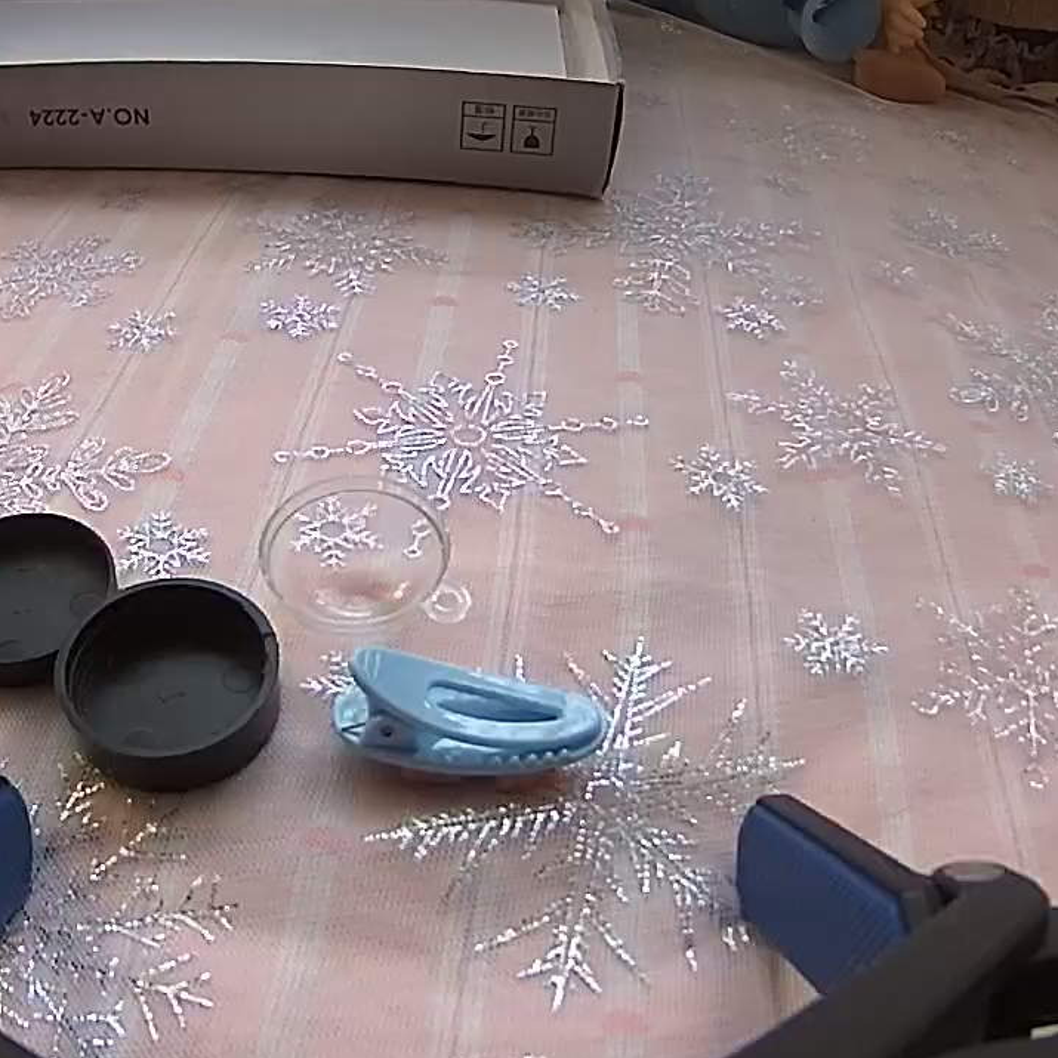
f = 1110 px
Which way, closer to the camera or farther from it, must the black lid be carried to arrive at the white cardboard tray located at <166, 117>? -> farther
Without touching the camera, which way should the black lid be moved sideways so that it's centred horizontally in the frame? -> right
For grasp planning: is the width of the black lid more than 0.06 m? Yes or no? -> No.
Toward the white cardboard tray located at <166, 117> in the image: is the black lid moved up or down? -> up
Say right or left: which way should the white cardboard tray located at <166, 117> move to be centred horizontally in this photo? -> right
